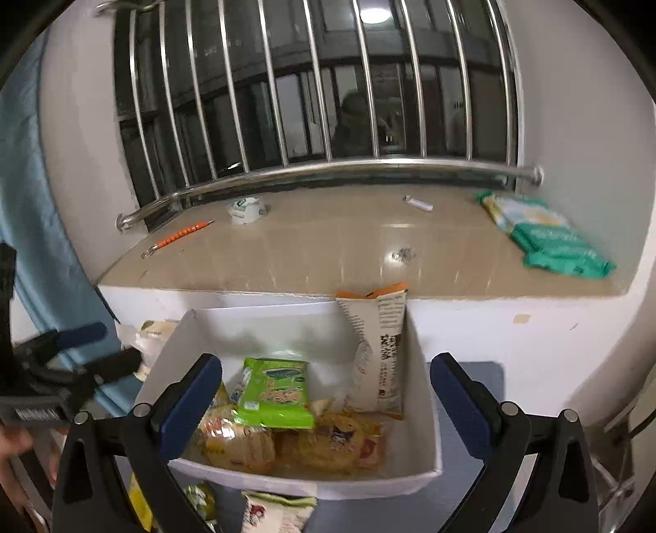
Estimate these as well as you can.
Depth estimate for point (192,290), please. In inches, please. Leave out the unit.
14.4
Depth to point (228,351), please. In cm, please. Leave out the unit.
35.8
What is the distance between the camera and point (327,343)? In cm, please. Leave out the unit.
32.7
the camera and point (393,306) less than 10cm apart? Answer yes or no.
no
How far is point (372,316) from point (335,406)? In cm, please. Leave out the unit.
13.0
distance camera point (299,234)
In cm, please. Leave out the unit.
47.9
